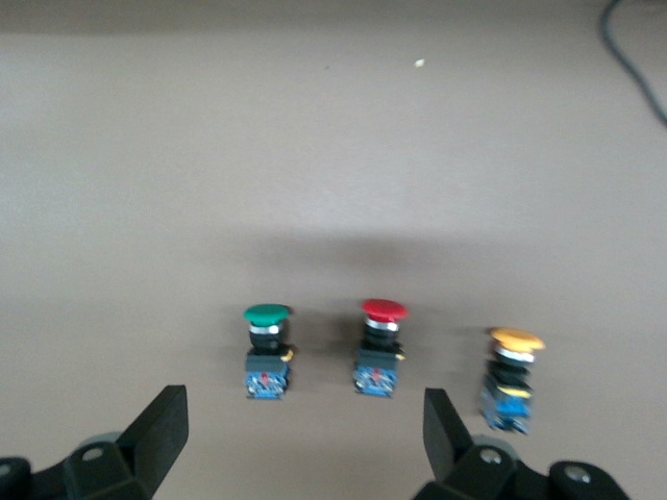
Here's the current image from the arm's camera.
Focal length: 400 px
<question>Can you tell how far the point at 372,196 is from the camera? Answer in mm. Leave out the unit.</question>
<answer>356</answer>
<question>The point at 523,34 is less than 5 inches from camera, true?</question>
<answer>No.</answer>
